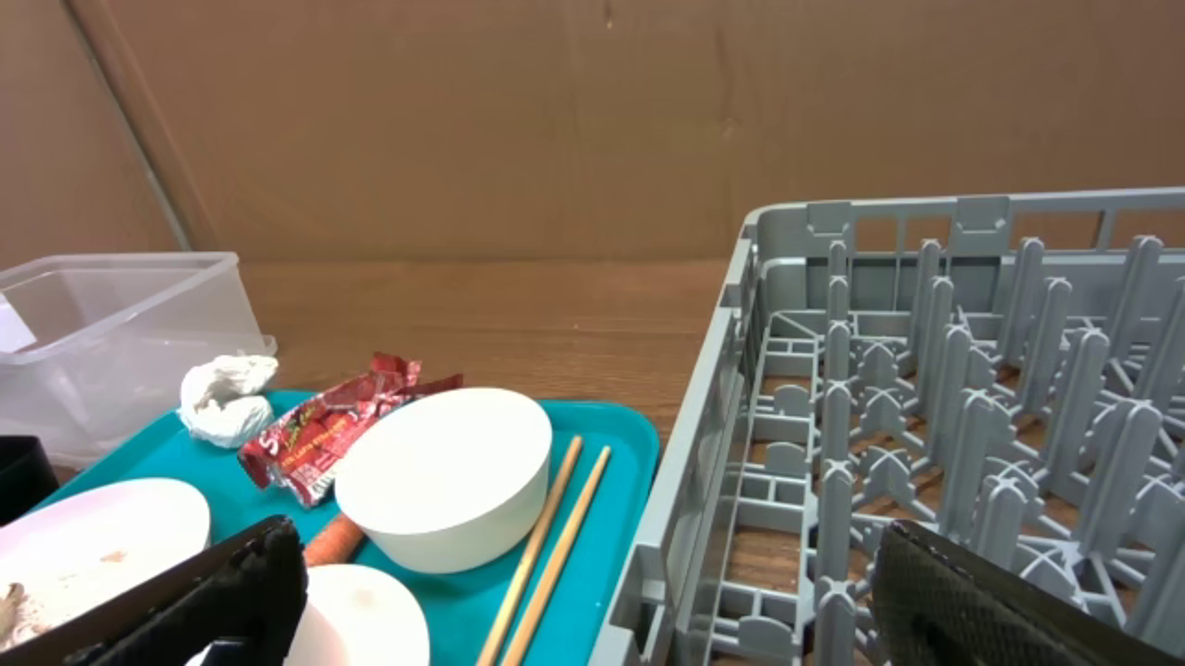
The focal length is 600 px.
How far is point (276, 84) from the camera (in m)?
0.723
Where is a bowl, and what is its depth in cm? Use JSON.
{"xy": [445, 476], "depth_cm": 32.8}
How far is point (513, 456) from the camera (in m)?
0.326
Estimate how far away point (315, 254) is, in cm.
84.0
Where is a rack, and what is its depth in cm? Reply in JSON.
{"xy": [926, 426], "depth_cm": 34.6}
